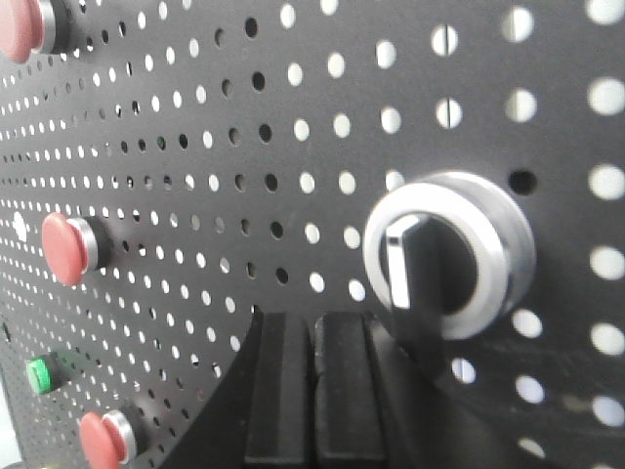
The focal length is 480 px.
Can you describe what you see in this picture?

I see a dark perforated panel at an angle, with red round parts, a small green one and a silver ring with a black piece in it, and dark gripper fingers at the bottom.

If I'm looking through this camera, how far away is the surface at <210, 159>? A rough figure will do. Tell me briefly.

I'd say 193 mm.

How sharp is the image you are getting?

Somewhat soft and grainy

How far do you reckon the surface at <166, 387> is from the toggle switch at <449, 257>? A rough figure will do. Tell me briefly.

About 188 mm apart.

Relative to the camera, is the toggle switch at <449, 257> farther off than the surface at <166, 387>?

no

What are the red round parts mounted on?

A dark panel full of holes

